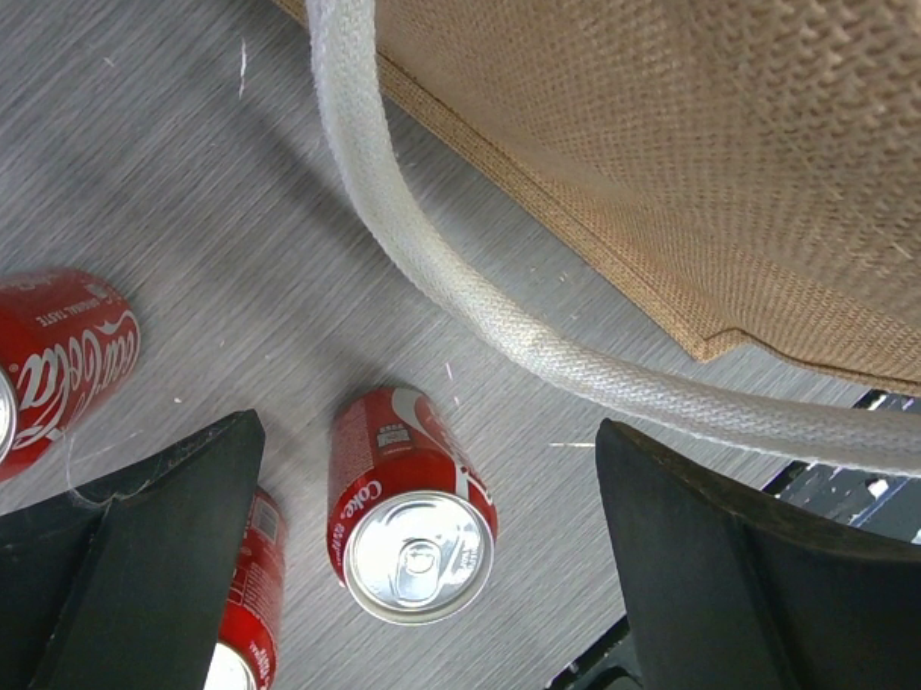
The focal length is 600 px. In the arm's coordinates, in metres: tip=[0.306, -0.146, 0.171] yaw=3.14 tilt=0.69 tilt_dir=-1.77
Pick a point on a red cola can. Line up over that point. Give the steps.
Red cola can: at (47, 341)
Spot straight below the gripper: (380, 329)
Offset right in the picture ≈ -0.115 m
Offset up in the picture ≈ 0.012 m, ignoring height (the point only appears below the landing spot because of the viewpoint)
Picture right, in the arm's axes = (cos(yaw), sin(yaw)) = (cos(3.14), sin(3.14)) = (-1.000, 0.002)
Picture up, in the arm's axes = (-sin(yaw), cos(yaw)) = (-0.002, -1.000)
Move = offset right * picture right + offset up * picture up = -0.115 * (-1.000, 0.002) + 0.012 * (-0.002, -1.000) = (0.115, -0.012) m
Target = tip + move = (0.306, -0.146) + (0.115, -0.012) = (0.421, -0.158) m
Distance to move = sqrt(0.115^2 + (-0.012)^2) = 0.116 m
Already lined up (within 0.02 m)? 0.116 >= 0.02, so no
